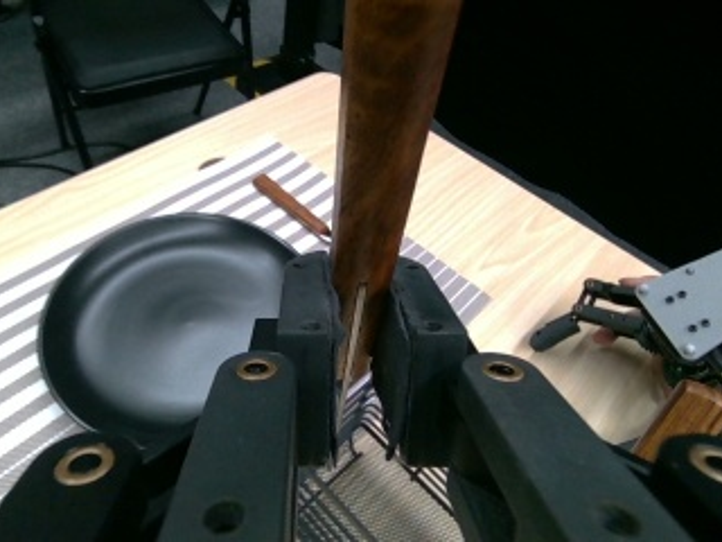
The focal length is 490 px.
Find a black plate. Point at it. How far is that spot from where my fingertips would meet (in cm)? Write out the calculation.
Where the fingertips would meet: pixel (353, 303), depth ≈ 11.4 cm
Black plate: pixel (161, 299), depth ≈ 39.4 cm
Ahead = object depth - fingertip depth = 39.4 - 11.4 = 28.0 cm
Right of the fingertips ≈ -13.0 cm
Down from the fingertips ≈ 1.5 cm
Distance = √(ahead² + right² + down²) = √(28.0² + (-13.0)² + 1.5²) = 30.9 cm
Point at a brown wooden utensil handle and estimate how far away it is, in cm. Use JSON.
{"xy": [267, 186], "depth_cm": 48.8}
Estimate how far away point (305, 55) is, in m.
1.628
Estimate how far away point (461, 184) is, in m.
0.533
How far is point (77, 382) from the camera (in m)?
0.336
